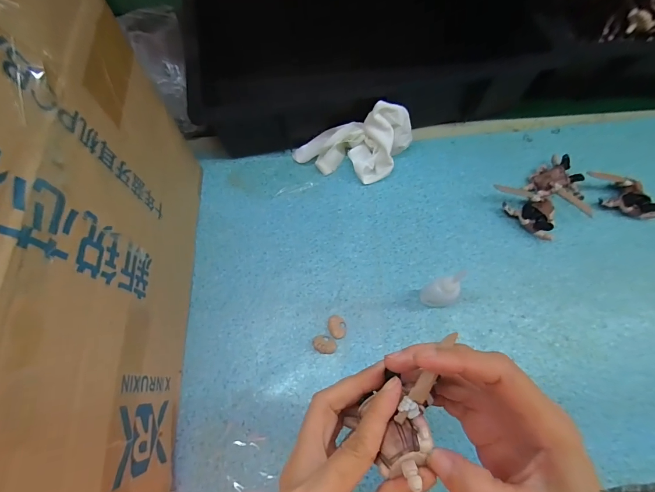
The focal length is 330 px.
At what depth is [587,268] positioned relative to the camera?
375 millimetres

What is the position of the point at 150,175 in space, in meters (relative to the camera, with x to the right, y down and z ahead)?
(-0.159, -0.064, 0.294)

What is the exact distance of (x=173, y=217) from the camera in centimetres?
34.4

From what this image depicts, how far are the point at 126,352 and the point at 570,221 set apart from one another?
488 millimetres

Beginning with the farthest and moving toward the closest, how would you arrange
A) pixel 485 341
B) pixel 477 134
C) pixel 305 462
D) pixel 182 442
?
pixel 477 134, pixel 485 341, pixel 182 442, pixel 305 462

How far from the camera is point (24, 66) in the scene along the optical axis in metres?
0.169

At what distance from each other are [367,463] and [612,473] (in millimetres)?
310

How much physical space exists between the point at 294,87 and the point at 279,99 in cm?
3.4

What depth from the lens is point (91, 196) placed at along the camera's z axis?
212mm

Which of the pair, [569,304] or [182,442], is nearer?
[182,442]

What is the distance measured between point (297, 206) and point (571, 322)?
0.337 metres

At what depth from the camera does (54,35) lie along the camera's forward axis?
189 mm

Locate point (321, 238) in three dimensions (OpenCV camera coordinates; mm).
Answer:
(-7, -10, 398)

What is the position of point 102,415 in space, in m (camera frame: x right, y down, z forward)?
(-0.144, 0.108, 0.210)

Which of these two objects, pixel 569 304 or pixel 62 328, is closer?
pixel 62 328

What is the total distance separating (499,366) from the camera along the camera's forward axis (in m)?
0.156

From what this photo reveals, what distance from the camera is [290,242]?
15.70 inches

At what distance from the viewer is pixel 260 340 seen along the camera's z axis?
356mm

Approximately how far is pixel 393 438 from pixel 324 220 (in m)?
0.276

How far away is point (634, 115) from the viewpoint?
45.7 centimetres

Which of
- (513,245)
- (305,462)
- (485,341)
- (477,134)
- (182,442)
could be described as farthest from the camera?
(477,134)

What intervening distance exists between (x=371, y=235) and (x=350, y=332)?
4.61 inches

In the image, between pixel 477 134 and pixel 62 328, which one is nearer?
pixel 62 328
